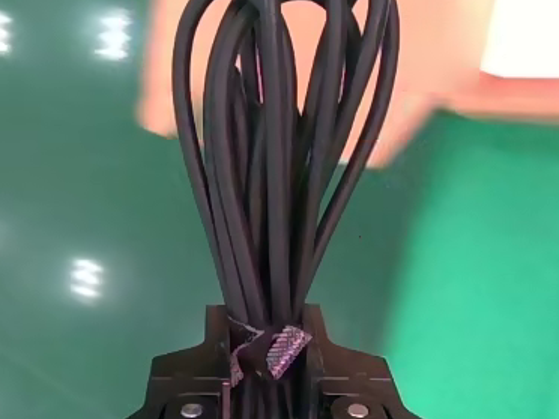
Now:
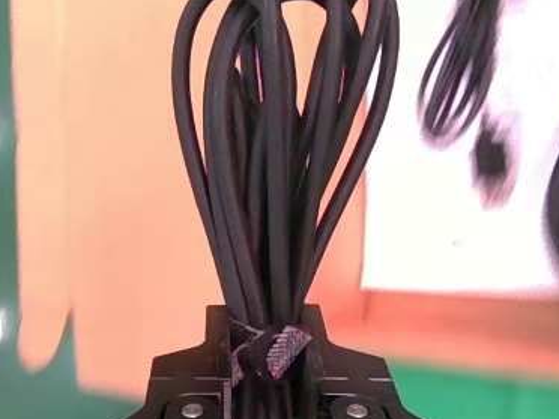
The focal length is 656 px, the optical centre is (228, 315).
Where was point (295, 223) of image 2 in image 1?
on the gripper
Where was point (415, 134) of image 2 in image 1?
out of view
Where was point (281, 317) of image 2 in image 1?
on the gripper
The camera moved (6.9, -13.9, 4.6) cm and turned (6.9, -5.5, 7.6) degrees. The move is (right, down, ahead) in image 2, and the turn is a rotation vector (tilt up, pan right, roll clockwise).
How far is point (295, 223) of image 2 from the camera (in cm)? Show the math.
Match in image 1: it moves with the camera, so can't triangulate
Depth by eye ≈ 15.0 cm
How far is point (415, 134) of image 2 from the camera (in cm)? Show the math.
Match in image 1: out of view, so can't triangulate
Depth by eye ≈ 29.3 cm
